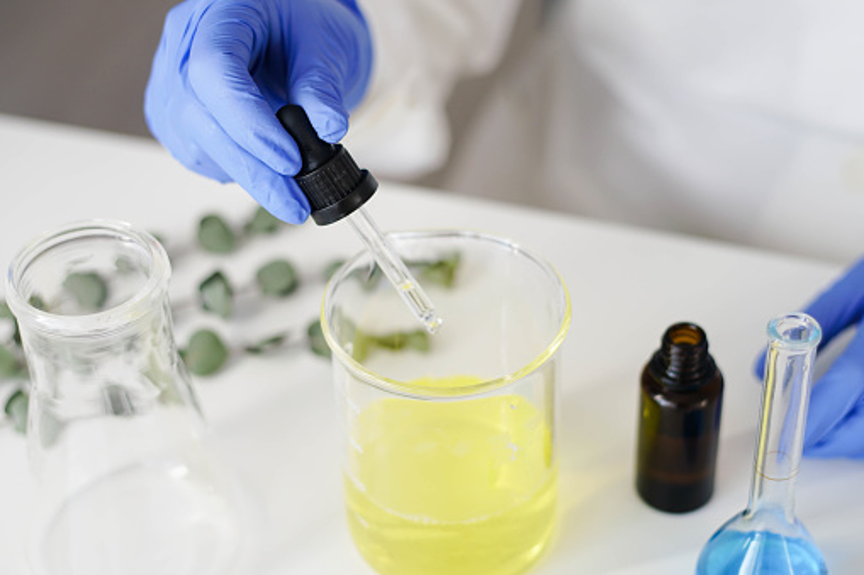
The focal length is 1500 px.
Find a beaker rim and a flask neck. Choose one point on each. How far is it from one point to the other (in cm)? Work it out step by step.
Beaker rim: pixel (448, 390), depth: about 41.2 cm
Flask neck: pixel (783, 413), depth: about 41.0 cm
Gap across the image: about 9.2 cm
Depth gap = 41.2 - 41.0 = 0.2 cm
Total distance = sqrt(gap across the image^2 + depth gap^2) = sqrt(9.2^2 + 0.2^2) = 9.2 cm
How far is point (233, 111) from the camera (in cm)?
45.0
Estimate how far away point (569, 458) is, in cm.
50.5
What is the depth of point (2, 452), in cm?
51.6
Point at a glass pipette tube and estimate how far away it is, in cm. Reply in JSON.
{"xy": [394, 270], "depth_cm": 46.6}
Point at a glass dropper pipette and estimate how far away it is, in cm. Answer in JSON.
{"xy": [347, 202], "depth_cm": 43.0}
